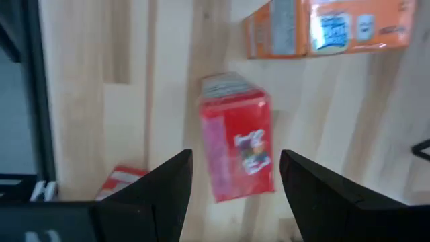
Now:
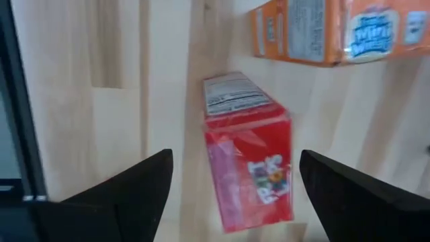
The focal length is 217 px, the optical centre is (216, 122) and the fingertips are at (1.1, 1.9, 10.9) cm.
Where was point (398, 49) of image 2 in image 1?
[354, 44]
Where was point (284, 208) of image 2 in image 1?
[267, 179]
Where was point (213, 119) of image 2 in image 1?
[206, 100]
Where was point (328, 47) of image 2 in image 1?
[298, 42]
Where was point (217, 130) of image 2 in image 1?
[209, 108]
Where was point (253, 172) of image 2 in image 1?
[240, 145]
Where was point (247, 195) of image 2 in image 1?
[235, 166]
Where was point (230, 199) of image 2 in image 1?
[220, 170]
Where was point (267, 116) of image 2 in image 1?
[250, 98]
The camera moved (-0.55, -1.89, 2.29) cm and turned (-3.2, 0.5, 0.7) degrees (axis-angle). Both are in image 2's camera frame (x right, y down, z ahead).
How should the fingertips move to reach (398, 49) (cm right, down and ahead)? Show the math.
Same point in image 1: (354, 44)
Lens distortion: small
Without the rotation = (354, 44) rotated by (3.2, -0.5, -0.7) degrees = (353, 29)
Disparity in x = 353 - 398 = -45 px
Pixels from centre = 353 - 216 = 137 px
Depth = (focal length * move right - pixels from centre * move ahead) / disparity = (217 * (-0.55) - 137 * 2.29) / (-45) = (-119.35 - 313.73) / (-45) = -433.08 / (-45) = 9.6 cm
Right of the camera = (x - centre x) * depth / focal length = (398 - 216) * 9.6 / 217 = 8.1 cm
Down from the camera = (y - centre y) * depth / focal length = (49 - 122) * 9.6 / 217 = -3.2 cm
Offset = (right, down, depth) - fingertips = (8.1, -3.2, 9.6) - (1.1, 1.9, 10.9) = (7.0, -5.1, -1.3) cm
If I closed now, would that point be between the fingertips? no
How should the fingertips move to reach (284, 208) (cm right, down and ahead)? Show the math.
Same point in image 1: (267, 179)
Lens distortion: small
Without the rotation = (267, 179) rotated by (3.2, -0.5, -0.7) degrees = (265, 166)
Disparity in y = 166 - 208 = -42 px
Pixels from centre = 166 - 122 = 44 px
Depth = (focal length * move down - pixels from centre * move ahead) / disparity = (217 * (-1.89) - 44 * 2.29) / (-42) = (-410.13 - 100.76) / (-42) = -510.89 / (-42) = 12.2 cm
Right of the camera = (x - centre x) * depth / focal length = (284 - 216) * 12.2 / 217 = 3.8 cm
Down from the camera = (y - centre y) * depth / focal length = (208 - 122) * 12.2 / 217 = 4.8 cm
Offset = (right, down, depth) - fingertips = (3.8, 4.8, 12.2) - (1.1, 1.9, 10.9) = (2.7, 2.9, 1.3) cm
If I closed now, would that point be between the fingertips? no
